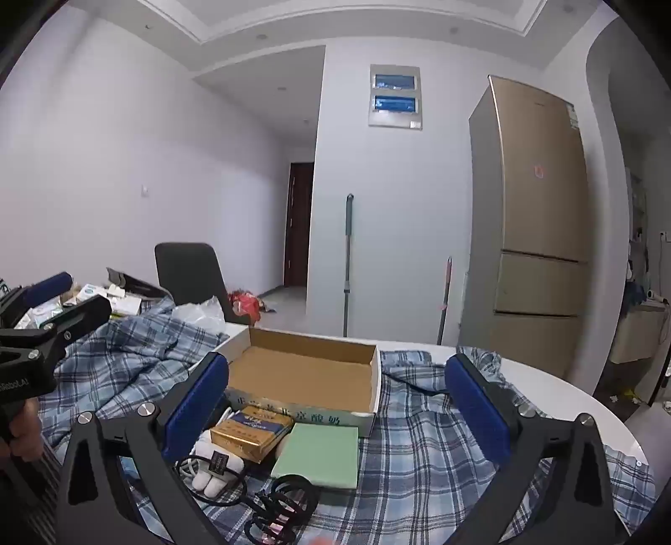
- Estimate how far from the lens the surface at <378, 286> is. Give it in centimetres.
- 147.2 cm
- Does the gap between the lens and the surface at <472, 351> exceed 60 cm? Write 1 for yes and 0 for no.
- 0
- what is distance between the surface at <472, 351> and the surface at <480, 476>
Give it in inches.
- 13.1 in
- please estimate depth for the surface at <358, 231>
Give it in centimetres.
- 145.8 cm
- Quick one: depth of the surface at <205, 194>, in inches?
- 87.5 in
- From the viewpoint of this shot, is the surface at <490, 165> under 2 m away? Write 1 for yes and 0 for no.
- 1
